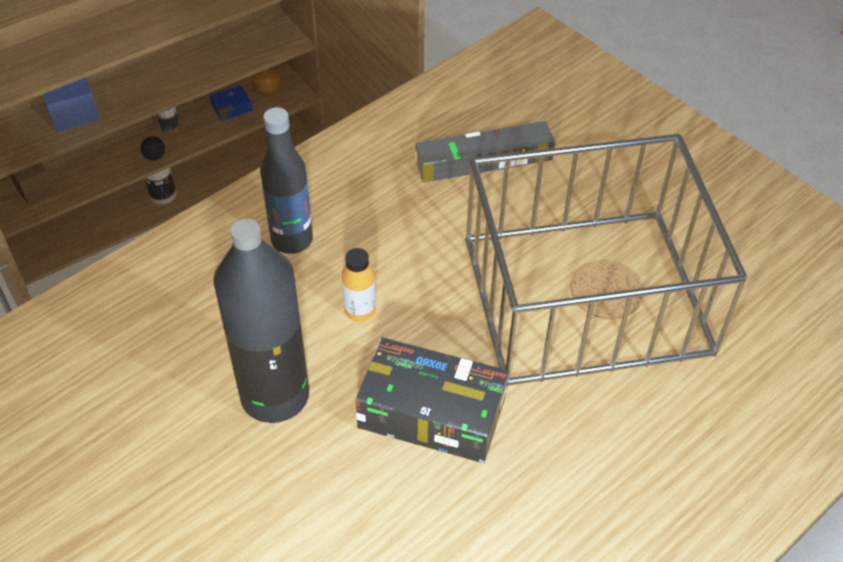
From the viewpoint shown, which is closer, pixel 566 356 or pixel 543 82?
pixel 566 356

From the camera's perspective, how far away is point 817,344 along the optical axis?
141.4 cm

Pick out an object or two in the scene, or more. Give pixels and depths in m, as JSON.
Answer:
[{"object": "box", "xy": [468, 146], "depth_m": 1.584}, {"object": "bottle", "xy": [262, 326], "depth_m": 1.177}]

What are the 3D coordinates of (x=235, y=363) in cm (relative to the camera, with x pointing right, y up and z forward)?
(-21.6, -9.7, 125.6)

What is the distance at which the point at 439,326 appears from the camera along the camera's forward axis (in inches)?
56.23

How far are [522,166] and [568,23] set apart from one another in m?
1.665

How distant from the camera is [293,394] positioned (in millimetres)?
1304

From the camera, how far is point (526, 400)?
1.356 m

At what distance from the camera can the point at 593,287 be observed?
1466 millimetres

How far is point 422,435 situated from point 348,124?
0.581 metres

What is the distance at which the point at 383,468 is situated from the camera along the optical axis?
1.295 metres

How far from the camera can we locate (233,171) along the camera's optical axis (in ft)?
9.008

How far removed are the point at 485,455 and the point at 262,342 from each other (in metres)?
0.300

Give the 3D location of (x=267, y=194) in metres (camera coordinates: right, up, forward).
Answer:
(-0.203, 0.114, 1.423)

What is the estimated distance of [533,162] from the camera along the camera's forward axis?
1.617 metres

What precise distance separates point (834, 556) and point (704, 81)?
4.605 feet

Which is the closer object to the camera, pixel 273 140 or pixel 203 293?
pixel 273 140

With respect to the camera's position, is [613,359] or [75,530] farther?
[613,359]
